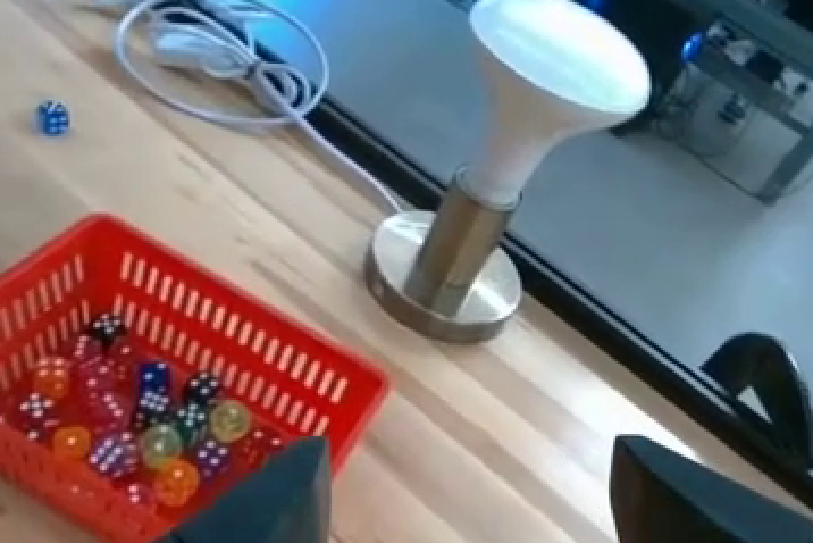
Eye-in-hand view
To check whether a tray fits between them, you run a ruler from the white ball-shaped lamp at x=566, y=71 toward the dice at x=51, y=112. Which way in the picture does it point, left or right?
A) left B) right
A
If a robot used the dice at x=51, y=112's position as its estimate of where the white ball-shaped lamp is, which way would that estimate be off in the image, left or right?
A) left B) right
A
